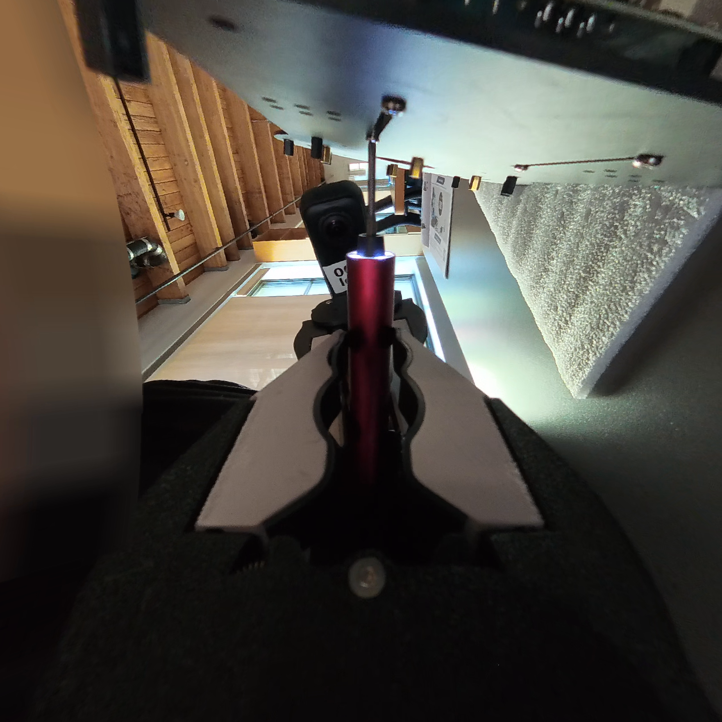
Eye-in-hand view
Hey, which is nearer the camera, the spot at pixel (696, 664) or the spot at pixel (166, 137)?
the spot at pixel (696, 664)
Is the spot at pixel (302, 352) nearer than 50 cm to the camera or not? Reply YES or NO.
YES
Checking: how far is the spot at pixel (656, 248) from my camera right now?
approximately 11.2 cm
